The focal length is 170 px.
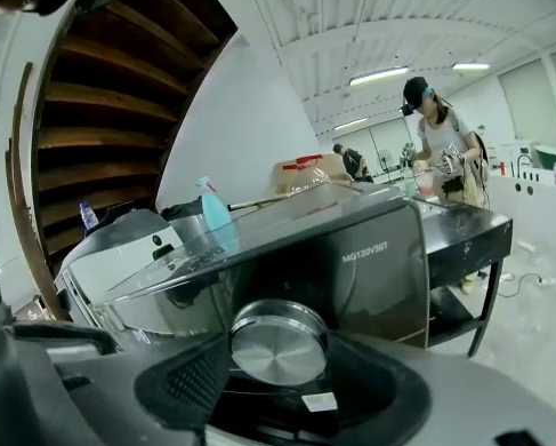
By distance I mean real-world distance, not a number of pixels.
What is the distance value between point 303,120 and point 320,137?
15.042 ft

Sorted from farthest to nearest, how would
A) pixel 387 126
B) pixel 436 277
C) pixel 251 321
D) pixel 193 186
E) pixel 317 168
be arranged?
pixel 387 126 → pixel 193 186 → pixel 317 168 → pixel 436 277 → pixel 251 321

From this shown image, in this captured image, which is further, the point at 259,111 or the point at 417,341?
the point at 259,111

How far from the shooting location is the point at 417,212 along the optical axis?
79 millimetres

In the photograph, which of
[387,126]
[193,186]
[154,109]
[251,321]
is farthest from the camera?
[387,126]

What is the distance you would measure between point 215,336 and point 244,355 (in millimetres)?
26

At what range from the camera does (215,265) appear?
105 mm

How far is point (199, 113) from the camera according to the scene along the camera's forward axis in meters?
1.439

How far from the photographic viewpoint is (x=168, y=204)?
1.730m

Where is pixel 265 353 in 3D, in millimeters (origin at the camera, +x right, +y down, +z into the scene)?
(-7, 75, 83)

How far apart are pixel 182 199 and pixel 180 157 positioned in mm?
431

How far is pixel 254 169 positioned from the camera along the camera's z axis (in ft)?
5.106

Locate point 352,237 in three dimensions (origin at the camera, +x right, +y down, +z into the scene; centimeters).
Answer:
(3.9, 0.7, 8.6)

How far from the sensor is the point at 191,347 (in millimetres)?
57

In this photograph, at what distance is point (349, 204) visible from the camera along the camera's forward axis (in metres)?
0.112

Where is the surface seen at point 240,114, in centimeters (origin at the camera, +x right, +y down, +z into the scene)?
(-33.3, -98.0, 144.2)

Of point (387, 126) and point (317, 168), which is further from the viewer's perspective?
point (387, 126)

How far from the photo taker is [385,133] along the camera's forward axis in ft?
17.814

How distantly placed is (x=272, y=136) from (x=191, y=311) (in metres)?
1.623

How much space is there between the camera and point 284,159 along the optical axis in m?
1.544

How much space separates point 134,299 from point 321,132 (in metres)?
7.027

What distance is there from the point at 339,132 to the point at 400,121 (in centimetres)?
235.2

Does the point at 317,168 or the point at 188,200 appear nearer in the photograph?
the point at 317,168
